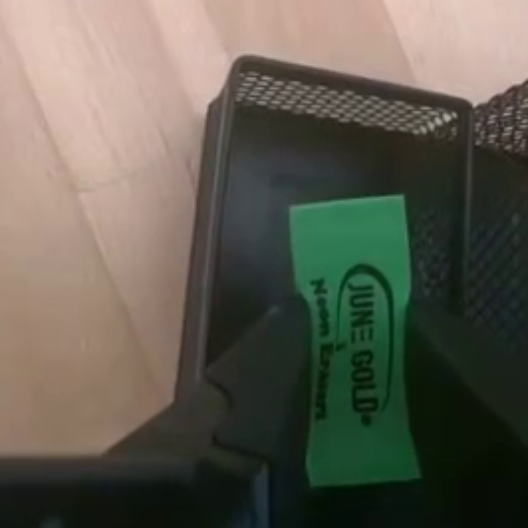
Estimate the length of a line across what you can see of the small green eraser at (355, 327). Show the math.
Real size ≈ 4.4 cm
Edges: (347, 201), (366, 482)
Size in pixels = √((366 − 347)² + (482 − 201)²) = 282 px
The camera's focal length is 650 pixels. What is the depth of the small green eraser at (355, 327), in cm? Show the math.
Depth = focal length × real size / size in pixels = 650 × 4.4 / 282 = 10.1 cm
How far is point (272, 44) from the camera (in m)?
0.17
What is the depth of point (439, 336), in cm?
8.8
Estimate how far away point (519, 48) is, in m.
0.19
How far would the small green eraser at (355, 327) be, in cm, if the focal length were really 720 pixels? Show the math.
Depth = focal length × real size / size in pixels = 720 × 4.4 / 282 = 11.2 cm
